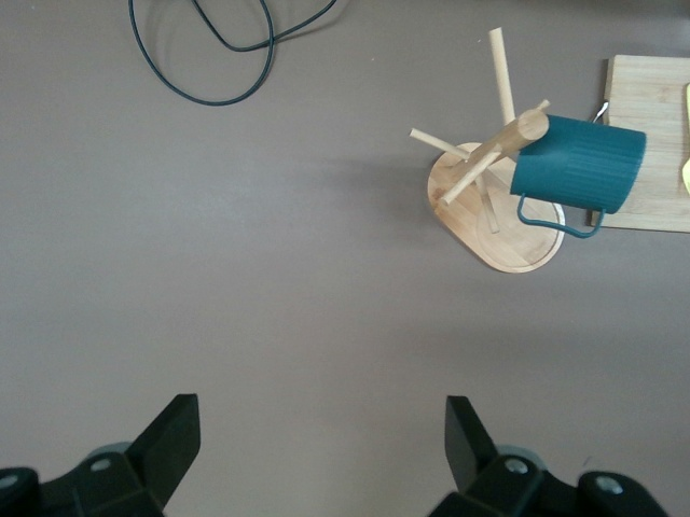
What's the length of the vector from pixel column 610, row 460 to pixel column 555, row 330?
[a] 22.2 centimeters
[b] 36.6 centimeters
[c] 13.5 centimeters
a
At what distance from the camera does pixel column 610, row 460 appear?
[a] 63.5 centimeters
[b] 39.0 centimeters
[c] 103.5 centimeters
a
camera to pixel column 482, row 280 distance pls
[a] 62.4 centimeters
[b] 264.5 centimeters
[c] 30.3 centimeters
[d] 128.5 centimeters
a
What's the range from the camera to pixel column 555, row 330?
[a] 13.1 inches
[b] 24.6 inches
b
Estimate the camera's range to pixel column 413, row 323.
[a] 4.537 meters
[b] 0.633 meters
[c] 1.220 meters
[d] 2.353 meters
b
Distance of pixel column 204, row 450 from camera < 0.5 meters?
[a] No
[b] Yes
a
